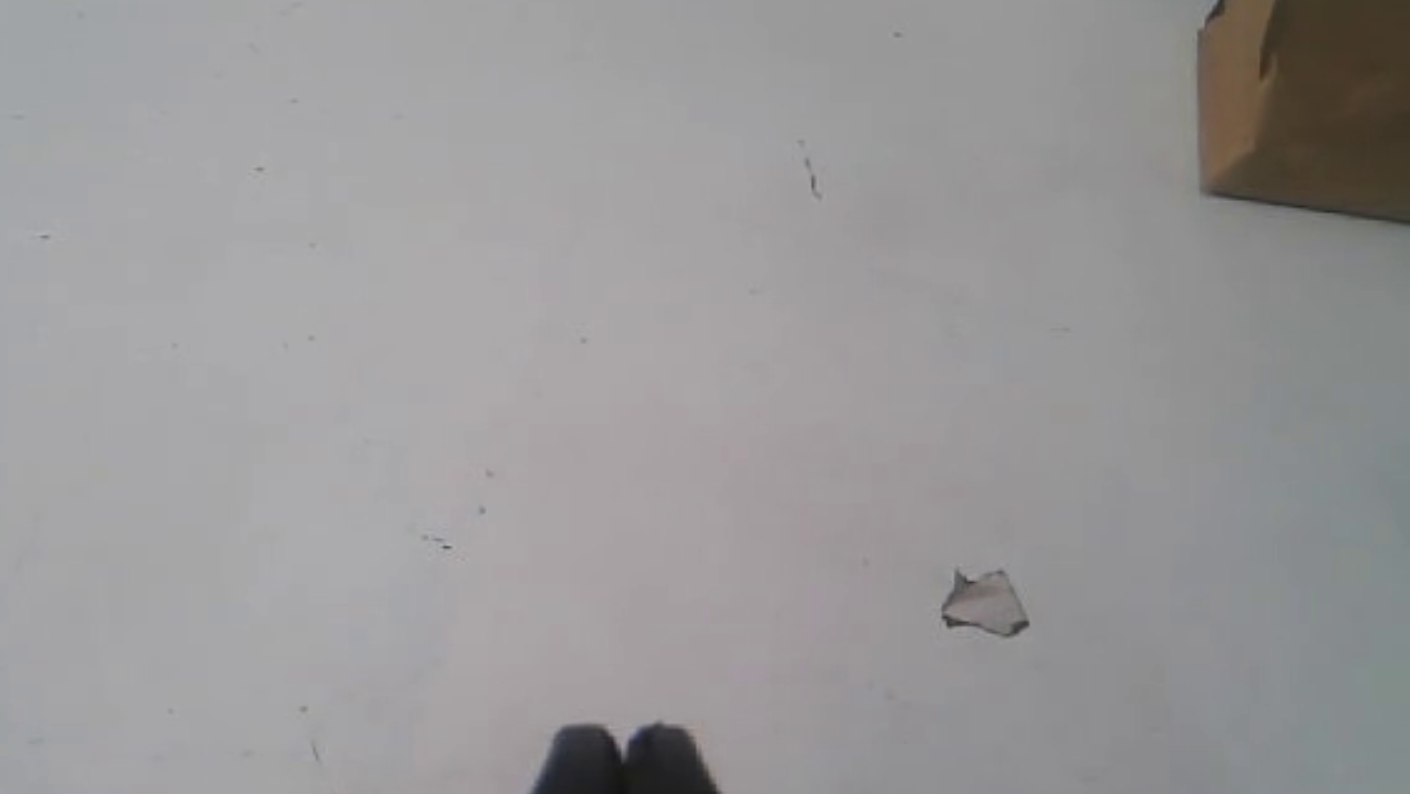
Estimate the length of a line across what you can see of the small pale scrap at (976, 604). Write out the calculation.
Physical size ~ 1.9 cm
Edge pixels: (945, 604), (1020, 604)
Size in the image = 1020 - 945 = 75 px
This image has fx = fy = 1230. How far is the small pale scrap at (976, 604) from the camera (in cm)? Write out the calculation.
Depth = focal length * physical size / size in the image = 1230 * 1.9 / 75 = 31.2 cm
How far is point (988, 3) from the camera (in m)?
0.60
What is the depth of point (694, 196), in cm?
46.2
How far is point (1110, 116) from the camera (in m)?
0.51
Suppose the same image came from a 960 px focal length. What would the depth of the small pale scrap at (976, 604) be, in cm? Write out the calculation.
Depth = focal length * physical size / size in the image = 960 * 1.9 / 75 = 24.3 cm
